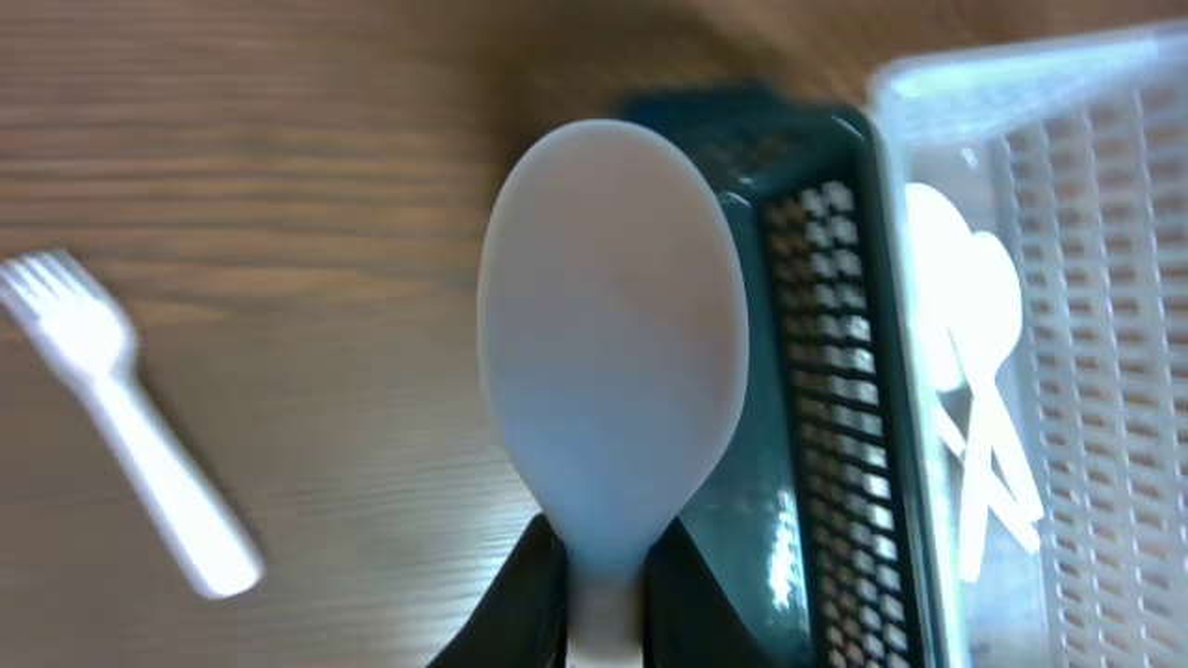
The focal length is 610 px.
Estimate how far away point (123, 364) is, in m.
0.250
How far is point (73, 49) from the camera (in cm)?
24.5
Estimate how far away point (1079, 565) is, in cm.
29.7
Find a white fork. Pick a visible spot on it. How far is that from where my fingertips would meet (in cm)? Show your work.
Where the fingertips would meet: pixel (593, 548), depth ≈ 9.5 cm
White fork: pixel (71, 318), depth ≈ 24.6 cm
Ahead = object depth - fingertip depth = 24.6 - 9.5 = 15.1 cm
Right of the fingertips ≈ -21.7 cm
Down from the fingertips ≈ -4.1 cm
Straight-line distance = √(ahead² + right² + down²) = √(15.1² + (-21.7)² + (-4.1)²) = 26.8 cm
